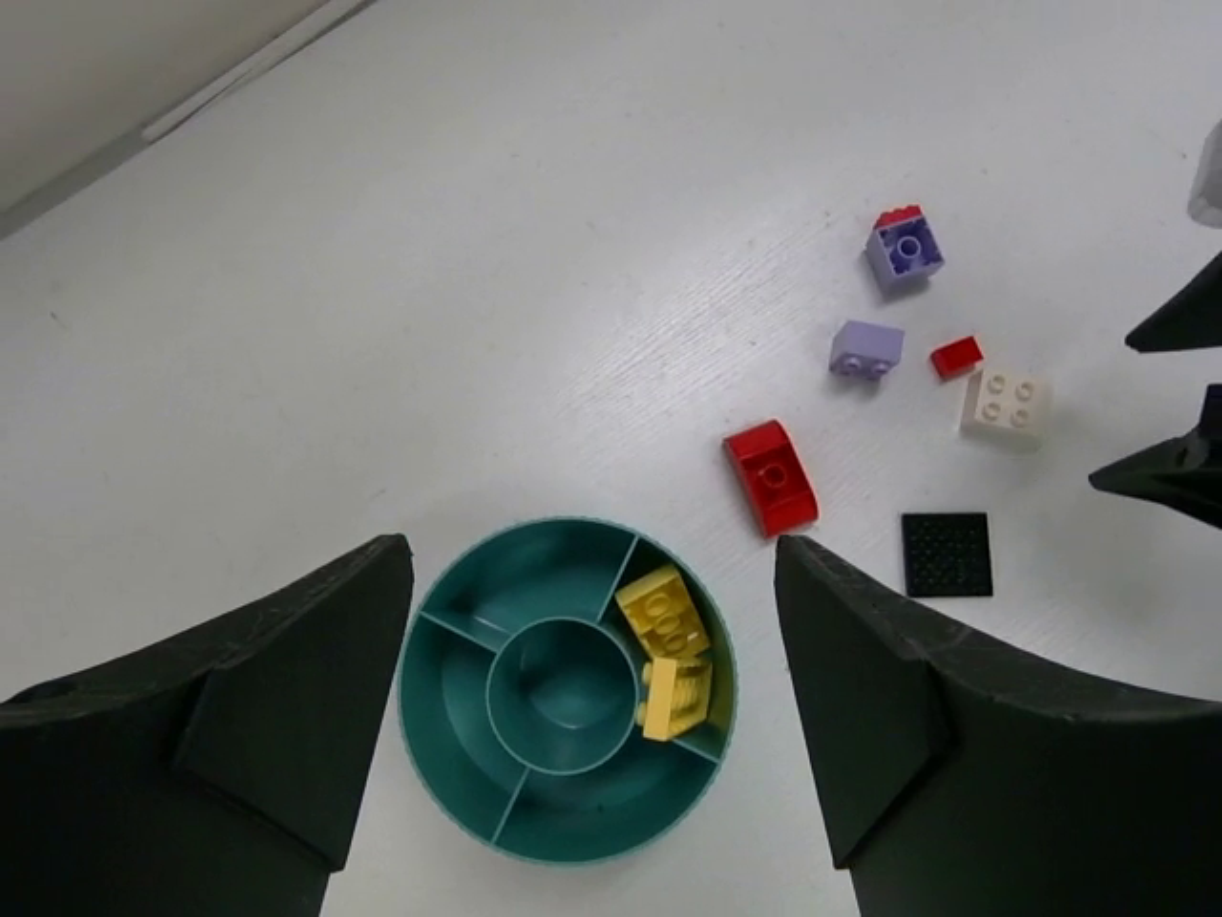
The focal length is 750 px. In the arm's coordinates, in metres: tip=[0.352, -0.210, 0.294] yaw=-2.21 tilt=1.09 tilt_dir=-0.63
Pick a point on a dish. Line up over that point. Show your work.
Dish: at (516, 583)
Going straight down, the gripper lands at: (612, 590)
Error right in the image ≈ -0.053 m
Error up in the image ≈ 0.007 m
Image right, in the arm's axes = (cos(yaw), sin(yaw)) = (cos(-2.21), sin(-2.21)) = (-0.597, -0.803)
Image up, in the arm's axes = (-sin(yaw), cos(yaw)) = (0.803, -0.597)
Move = error right × image right + error up × image up = -0.053 × (-0.597, -0.803) + 0.007 × (0.803, -0.597) = (0.037, 0.038) m
New position = tip + move = (0.352, -0.210) + (0.037, 0.038) = (0.389, -0.172) m
Length of the move = √(0.037² + 0.038²) = 0.053 m
Already lined up (within 0.02 m)? 0.053 ≥ 0.02, so no
